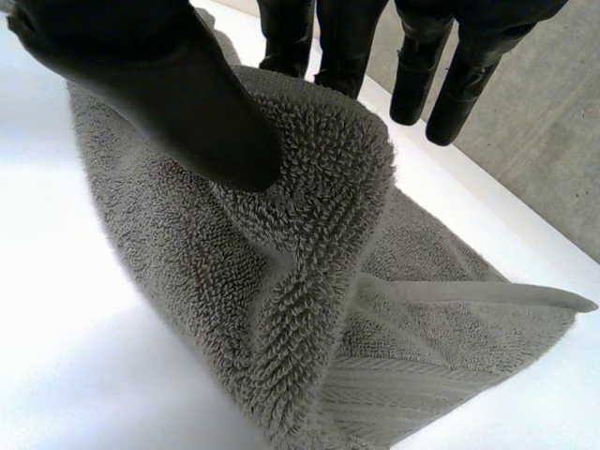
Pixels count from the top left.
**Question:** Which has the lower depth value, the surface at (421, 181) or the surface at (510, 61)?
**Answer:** The surface at (421, 181)

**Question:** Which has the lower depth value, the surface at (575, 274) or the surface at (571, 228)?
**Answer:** The surface at (575, 274)

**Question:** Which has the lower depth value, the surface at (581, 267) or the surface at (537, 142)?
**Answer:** The surface at (581, 267)

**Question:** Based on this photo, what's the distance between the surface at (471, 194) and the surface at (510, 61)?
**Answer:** Roughly 264 mm

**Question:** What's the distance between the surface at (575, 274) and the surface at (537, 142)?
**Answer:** Roughly 229 mm

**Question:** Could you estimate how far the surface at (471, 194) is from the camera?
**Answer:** Roughly 531 mm

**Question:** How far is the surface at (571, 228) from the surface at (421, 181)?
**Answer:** Roughly 267 mm

